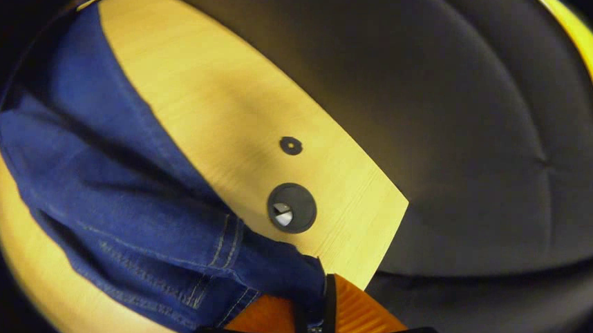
**Need the farther of the spot at x=268, y=90 and the spot at x=251, y=196 from the camera.**
The spot at x=268, y=90

**I want the one farther from the camera, the spot at x=433, y=320 or the spot at x=282, y=194.**
The spot at x=433, y=320

**0.7 m: is the smaller dark disc @ x=291, y=146 farther than that from the camera?**
Nope

**How far apart, point to point, are the spot at x=484, y=260 and the smaller dark disc @ x=291, y=146? [m]**
0.393 m

**Let me know the depth of the round grommet @ x=292, y=208. [m]**
0.249 m

**How much farther away does the spot at x=302, y=141 sit than the spot at x=287, y=313? [m]**
0.199 m

**Tell me how far into the scene the spot at x=484, y=260 sits, measured from the camera. [m]**
0.246 m

